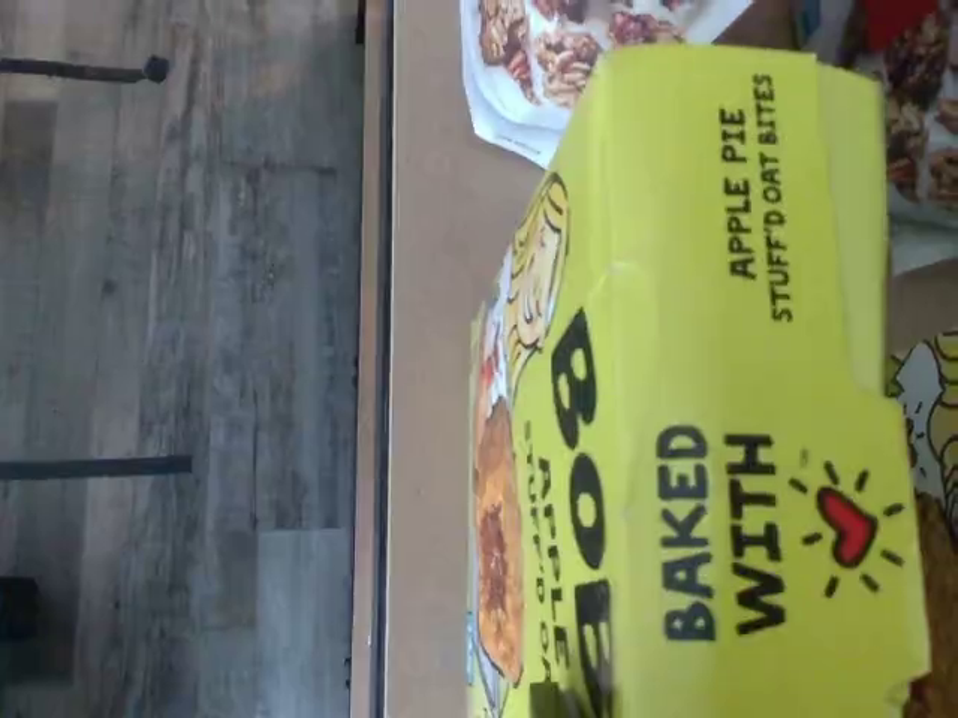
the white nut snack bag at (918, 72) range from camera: 27cm.
